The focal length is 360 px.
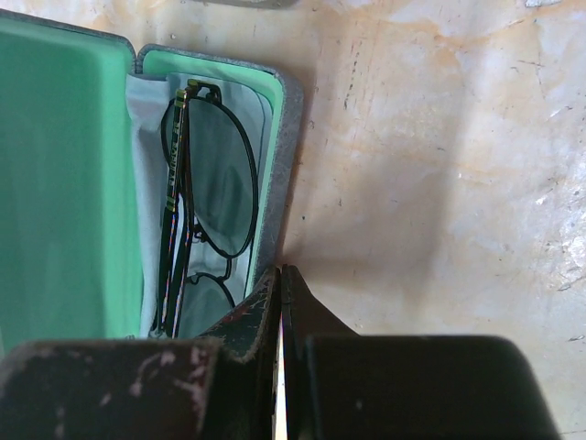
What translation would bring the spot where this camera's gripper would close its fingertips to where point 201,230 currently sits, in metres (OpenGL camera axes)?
(-0.034, 0.017, -0.002)

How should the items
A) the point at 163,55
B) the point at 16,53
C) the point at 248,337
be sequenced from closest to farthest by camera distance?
the point at 248,337 → the point at 16,53 → the point at 163,55

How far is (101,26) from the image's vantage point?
6.29 inches

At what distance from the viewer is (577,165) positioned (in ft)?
0.328

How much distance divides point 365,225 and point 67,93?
11.1cm

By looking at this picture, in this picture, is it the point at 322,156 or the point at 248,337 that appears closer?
the point at 248,337

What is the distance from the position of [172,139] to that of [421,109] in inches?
3.48

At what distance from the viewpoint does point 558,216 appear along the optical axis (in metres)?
0.105

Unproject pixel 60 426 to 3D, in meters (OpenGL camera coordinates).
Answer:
(-0.019, -0.017, -0.029)

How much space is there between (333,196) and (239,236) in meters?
0.043

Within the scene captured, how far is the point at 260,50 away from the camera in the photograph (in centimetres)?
13.1

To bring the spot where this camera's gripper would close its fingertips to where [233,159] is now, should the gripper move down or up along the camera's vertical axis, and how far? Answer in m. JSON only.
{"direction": "up", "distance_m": 0.045}

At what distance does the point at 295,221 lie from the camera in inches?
5.66

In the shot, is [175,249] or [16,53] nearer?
[16,53]

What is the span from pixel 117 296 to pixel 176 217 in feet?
0.163

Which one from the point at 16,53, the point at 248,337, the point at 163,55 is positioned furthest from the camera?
the point at 163,55

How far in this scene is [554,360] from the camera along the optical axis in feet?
0.382

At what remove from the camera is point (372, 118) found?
0.395ft

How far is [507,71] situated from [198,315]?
14.7 cm

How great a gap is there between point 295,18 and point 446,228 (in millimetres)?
88

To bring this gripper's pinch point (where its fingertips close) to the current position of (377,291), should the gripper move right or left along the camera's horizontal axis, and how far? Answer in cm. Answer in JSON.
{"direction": "right", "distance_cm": 3.6}

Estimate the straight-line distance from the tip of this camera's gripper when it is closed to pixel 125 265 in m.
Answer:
0.067

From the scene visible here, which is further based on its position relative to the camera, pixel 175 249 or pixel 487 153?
pixel 175 249

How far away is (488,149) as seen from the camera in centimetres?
10.8

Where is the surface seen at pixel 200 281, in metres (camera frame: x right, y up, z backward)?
(-0.041, -0.026, -0.158)

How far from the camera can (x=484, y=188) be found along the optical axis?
0.112 meters

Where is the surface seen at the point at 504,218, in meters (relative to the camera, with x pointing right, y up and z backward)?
(0.066, 0.001, -0.111)
